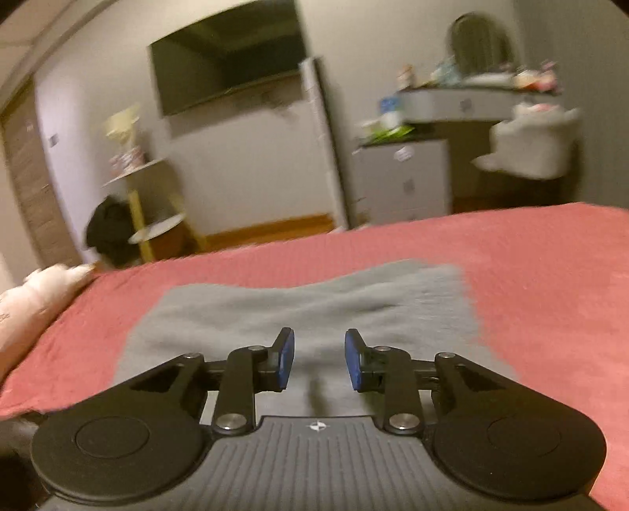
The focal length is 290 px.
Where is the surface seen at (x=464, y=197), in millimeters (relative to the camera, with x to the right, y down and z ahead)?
(744, -363, 1364)

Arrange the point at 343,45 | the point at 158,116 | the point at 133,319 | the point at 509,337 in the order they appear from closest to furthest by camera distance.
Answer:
the point at 509,337 → the point at 133,319 → the point at 343,45 → the point at 158,116

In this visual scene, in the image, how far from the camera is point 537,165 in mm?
950

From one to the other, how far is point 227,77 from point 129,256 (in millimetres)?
1271

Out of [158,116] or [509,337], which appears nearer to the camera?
[509,337]

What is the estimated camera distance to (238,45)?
1.277 m

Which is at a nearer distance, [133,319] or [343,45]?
[133,319]

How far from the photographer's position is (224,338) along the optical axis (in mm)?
191

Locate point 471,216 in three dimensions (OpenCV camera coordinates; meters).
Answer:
(0.247, -0.084, 0.430)

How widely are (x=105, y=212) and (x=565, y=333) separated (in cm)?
218.3

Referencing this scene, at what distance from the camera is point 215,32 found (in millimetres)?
1223

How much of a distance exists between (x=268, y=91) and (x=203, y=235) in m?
1.047

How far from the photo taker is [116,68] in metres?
1.312

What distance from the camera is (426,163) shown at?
1210mm

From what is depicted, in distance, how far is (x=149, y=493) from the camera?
0.112 ft

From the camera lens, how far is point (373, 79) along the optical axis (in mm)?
1354

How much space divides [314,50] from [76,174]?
6.610ft

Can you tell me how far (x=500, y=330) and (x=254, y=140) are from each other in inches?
68.47

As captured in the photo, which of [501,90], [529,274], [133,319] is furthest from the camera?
[501,90]

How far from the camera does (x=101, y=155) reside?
1.622 meters

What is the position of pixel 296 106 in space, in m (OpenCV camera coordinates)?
(-0.139, -0.947, 1.543)

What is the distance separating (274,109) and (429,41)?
3.282 feet

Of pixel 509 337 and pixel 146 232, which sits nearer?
pixel 509 337
